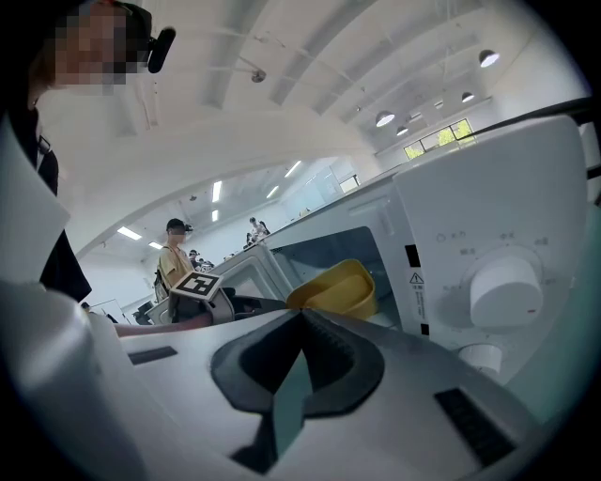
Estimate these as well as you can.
The camera is separated from point (382, 230) by 113 millimeters.
The direct distance between the container at (333, 287) and point (408, 308) works out to 153 millimeters.
Between the container at (333, 287) and point (244, 155), the more distant from the lens is point (244, 155).
Relative to the camera, point (408, 308) sits at a depth of 126 millimeters.
From where the picture was taken, point (409, 202) is about 61 millimeters away.
